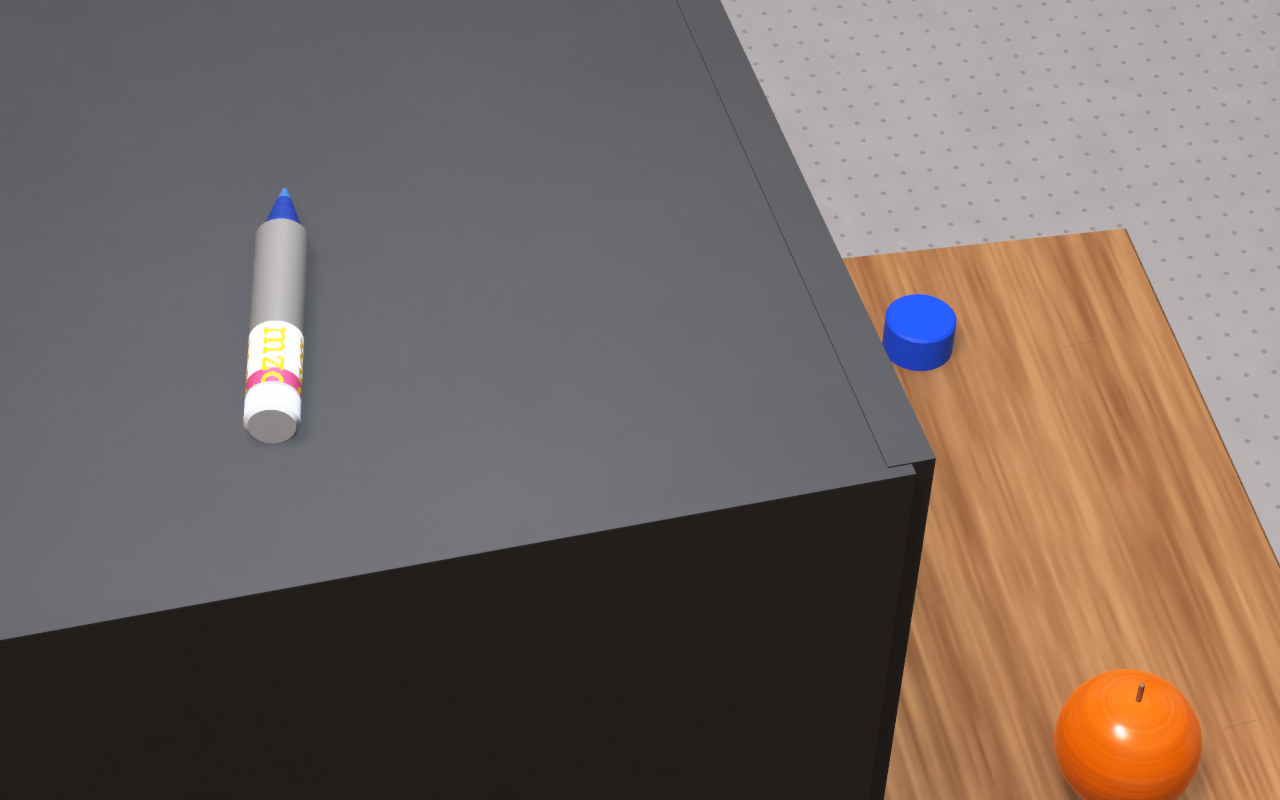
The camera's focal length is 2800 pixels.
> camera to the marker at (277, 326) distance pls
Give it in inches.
28.2 in
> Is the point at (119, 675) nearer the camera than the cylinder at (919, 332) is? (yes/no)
yes
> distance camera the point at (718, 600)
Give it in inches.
28.4 in
